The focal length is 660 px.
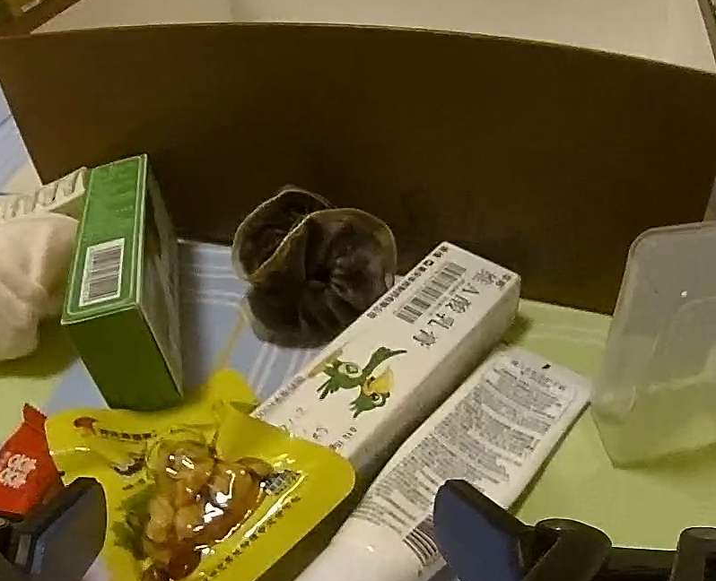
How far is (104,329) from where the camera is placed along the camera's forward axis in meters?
0.230

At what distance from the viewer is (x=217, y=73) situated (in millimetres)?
264

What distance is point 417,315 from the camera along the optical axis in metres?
0.254

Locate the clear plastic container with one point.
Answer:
(694,338)

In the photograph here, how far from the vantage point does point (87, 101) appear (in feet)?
0.983

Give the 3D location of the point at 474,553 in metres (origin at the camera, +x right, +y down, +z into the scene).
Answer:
(0.022, 0.047, 0.113)

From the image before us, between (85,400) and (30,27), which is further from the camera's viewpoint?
(30,27)

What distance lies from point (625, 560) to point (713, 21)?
23.5cm

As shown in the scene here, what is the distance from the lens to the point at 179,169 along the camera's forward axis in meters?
0.313

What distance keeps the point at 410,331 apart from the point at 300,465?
71 mm

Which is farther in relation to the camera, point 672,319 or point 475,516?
point 672,319

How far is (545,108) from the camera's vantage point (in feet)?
0.742

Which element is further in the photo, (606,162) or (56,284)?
(56,284)

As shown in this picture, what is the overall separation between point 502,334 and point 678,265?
0.107 meters

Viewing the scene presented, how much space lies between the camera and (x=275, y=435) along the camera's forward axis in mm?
211

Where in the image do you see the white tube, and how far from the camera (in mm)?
[407,507], 200 mm

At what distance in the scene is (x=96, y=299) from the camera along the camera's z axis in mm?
231

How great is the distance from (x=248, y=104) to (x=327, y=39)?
0.168 feet

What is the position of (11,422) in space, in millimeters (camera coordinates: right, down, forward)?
(-150, 57, 261)
